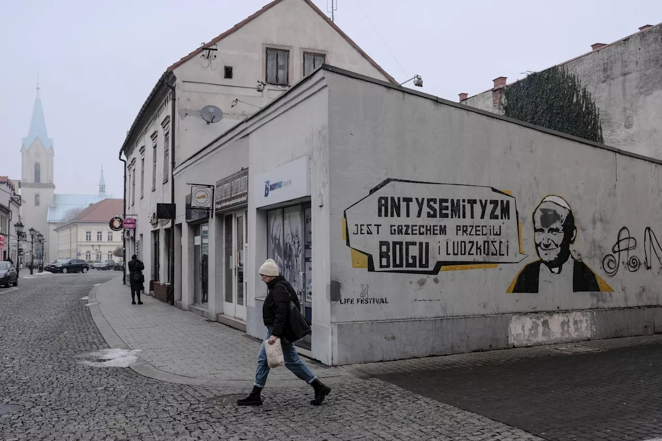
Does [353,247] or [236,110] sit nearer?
[353,247]

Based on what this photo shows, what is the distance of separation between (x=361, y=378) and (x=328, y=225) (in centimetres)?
225

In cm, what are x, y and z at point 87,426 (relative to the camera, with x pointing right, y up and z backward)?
(-231, -196, -577)

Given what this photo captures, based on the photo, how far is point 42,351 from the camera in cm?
1040

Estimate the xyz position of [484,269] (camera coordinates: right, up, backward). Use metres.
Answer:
(2.54, -0.81, -10.02)

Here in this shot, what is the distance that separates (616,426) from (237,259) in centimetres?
934

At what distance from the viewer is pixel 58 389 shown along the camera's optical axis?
745cm

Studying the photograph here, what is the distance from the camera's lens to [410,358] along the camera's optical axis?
29.8ft

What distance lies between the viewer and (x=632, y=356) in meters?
9.28

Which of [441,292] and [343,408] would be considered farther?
[441,292]

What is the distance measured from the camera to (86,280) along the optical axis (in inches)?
1572

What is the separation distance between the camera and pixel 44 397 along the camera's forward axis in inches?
276

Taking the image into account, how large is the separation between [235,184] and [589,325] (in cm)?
753

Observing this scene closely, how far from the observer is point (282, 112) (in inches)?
415

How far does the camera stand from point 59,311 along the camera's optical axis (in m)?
17.9

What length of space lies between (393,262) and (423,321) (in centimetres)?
100

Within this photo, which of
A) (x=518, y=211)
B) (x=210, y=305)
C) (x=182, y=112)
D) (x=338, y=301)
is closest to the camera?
(x=338, y=301)

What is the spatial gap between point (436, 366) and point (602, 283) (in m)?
4.57

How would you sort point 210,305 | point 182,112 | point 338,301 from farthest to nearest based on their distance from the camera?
point 182,112 → point 210,305 → point 338,301

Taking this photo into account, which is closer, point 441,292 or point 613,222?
point 441,292

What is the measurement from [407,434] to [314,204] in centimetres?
443

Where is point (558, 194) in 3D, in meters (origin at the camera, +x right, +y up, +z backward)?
(4.10, 0.48, -10.95)

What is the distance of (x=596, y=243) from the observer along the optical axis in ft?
37.3
